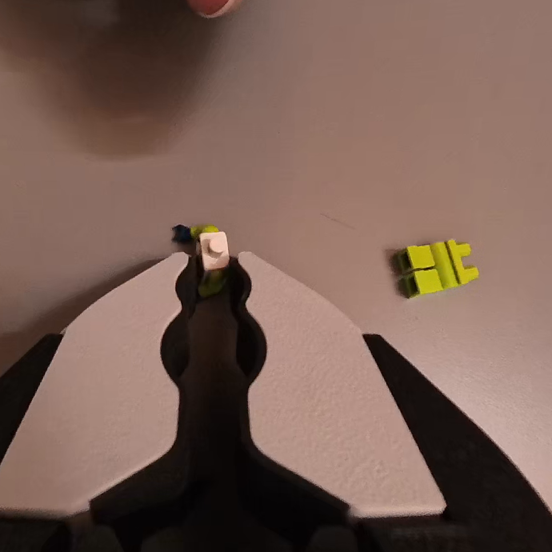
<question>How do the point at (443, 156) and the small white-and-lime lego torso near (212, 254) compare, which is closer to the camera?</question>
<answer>the small white-and-lime lego torso near (212, 254)</answer>
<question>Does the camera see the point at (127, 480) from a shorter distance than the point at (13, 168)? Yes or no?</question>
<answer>yes</answer>
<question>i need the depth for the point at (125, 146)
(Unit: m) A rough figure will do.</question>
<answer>0.15 meters</answer>
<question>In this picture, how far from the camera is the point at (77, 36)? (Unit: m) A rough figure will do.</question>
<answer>0.16 meters</answer>
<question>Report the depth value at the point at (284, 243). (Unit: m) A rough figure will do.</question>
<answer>0.15 meters</answer>
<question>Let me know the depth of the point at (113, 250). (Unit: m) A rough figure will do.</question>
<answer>0.14 meters</answer>
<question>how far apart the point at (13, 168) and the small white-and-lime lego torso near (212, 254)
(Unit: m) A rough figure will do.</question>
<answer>0.07 meters</answer>
